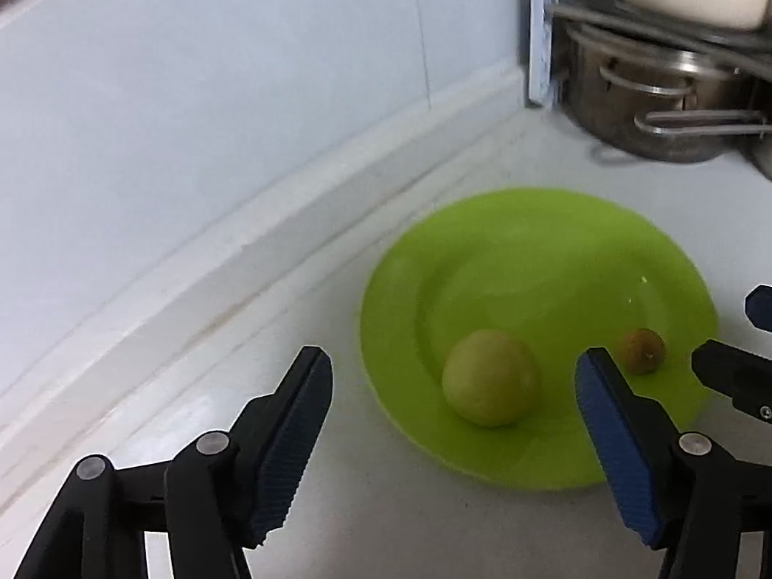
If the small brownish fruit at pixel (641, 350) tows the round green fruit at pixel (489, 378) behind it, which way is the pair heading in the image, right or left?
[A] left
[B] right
[B] right

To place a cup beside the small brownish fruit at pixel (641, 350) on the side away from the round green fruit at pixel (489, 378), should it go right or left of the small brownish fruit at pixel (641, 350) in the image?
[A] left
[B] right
[B] right

